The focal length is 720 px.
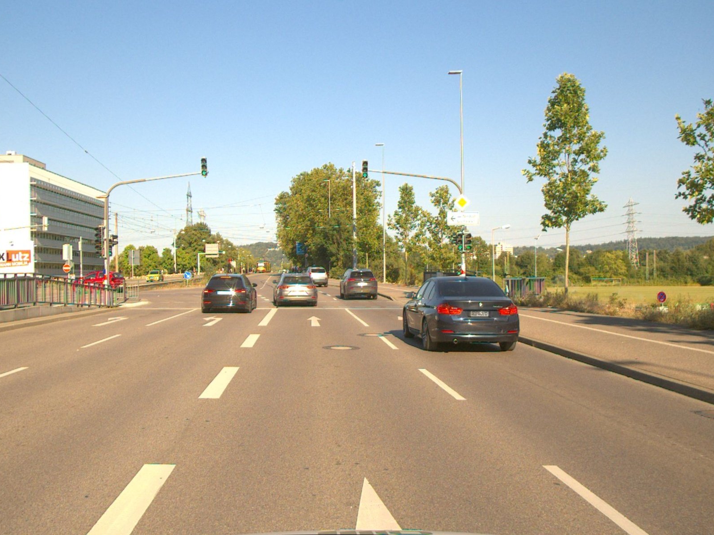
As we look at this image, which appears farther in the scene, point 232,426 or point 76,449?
point 232,426

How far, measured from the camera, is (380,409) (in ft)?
26.9

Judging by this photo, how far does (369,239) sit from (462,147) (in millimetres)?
32504

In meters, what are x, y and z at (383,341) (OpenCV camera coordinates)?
(0.59, 1.56, 15.93)

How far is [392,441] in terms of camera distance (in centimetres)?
667

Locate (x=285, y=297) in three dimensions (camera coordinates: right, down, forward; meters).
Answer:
(-3.07, 1.23, 30.91)

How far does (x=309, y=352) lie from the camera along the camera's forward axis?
45.4ft

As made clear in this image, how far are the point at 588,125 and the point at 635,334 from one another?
1495cm

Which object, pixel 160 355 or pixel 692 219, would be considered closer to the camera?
pixel 160 355

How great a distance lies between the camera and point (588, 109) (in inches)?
1148

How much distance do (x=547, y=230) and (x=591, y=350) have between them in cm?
1698

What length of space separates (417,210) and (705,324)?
4626cm

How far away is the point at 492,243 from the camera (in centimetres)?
5438

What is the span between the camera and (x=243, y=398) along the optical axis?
342 inches

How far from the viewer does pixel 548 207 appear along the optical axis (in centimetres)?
2876

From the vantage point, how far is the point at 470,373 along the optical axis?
11146 mm

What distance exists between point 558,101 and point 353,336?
15952mm

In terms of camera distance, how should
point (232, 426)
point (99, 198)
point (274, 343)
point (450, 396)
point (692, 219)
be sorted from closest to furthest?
point (232, 426), point (450, 396), point (274, 343), point (692, 219), point (99, 198)

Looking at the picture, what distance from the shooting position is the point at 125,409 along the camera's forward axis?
26.0ft

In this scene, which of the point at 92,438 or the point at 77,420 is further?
the point at 77,420

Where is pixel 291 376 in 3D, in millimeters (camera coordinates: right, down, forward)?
(-959, 1534, 10565)

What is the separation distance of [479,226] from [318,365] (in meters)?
24.4

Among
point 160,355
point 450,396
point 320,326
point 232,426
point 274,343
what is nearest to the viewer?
point 232,426
